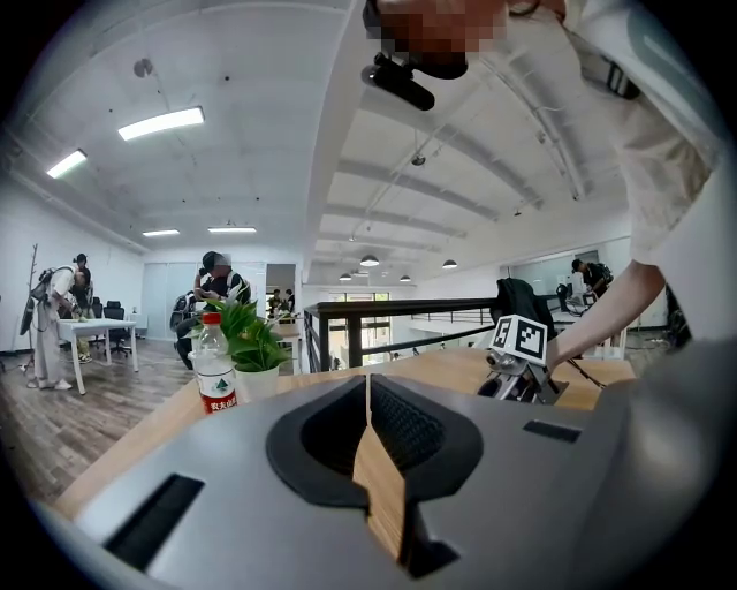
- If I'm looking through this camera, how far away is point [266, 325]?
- 36 cm
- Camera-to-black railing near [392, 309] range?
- 86 cm
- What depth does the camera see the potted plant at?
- 33 cm
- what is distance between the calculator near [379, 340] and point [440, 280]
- no calculator in this image
